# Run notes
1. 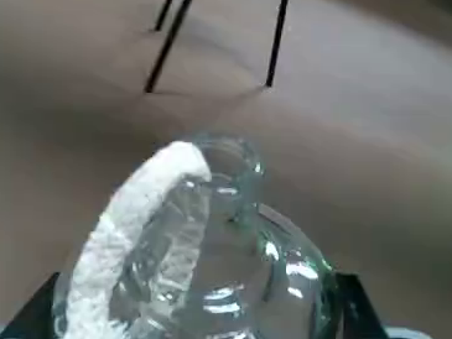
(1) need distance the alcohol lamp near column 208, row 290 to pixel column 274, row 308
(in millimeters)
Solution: 19 mm
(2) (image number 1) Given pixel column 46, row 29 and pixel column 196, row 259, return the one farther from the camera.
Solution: pixel column 46, row 29
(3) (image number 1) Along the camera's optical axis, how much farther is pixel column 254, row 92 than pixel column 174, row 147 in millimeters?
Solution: 253 mm
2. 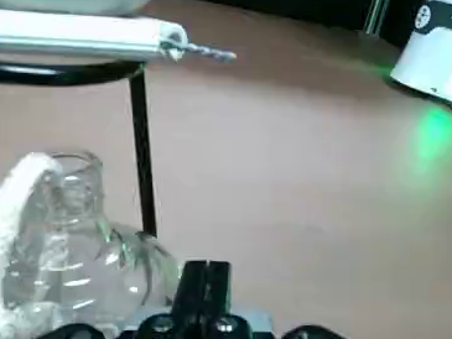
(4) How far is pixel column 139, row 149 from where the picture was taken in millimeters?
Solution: 185 mm
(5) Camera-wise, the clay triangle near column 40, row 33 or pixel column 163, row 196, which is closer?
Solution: the clay triangle near column 40, row 33
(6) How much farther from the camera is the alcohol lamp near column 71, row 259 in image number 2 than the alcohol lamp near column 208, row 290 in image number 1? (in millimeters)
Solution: 40 mm
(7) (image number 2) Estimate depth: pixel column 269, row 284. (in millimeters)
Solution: 262 mm
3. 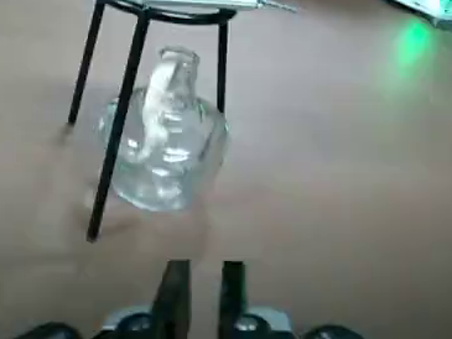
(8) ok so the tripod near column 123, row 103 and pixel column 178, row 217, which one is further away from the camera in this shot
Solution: pixel column 178, row 217
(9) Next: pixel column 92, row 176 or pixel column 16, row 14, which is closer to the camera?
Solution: pixel column 92, row 176
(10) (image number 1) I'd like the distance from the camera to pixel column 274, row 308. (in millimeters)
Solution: 130 mm
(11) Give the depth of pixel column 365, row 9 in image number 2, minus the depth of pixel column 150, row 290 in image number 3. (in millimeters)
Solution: 1118 mm
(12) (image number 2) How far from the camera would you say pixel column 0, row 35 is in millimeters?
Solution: 116 mm
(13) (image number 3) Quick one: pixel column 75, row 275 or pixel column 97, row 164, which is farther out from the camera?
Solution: pixel column 97, row 164
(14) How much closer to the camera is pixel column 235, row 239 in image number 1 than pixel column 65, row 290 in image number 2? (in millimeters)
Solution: 34 mm
